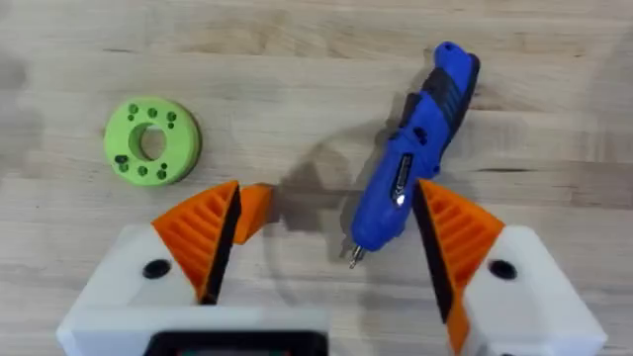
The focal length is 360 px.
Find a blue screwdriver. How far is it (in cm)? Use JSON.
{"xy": [436, 107], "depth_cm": 32.2}
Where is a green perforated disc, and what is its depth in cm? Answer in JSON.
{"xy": [141, 113], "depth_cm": 34.9}
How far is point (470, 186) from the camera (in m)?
0.358
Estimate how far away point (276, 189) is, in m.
0.367
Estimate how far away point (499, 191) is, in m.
0.357
